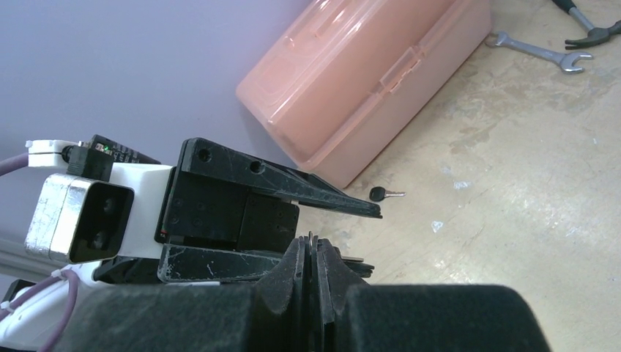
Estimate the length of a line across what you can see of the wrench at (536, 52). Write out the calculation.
Real span ≈ 14.8 cm
Opposite edges: (486, 40), (574, 62)
Span in pixels = √((574 − 486)² + (62 − 40)²) = 91 px
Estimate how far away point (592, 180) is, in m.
0.37
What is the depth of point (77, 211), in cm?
14.8
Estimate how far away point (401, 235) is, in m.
0.48
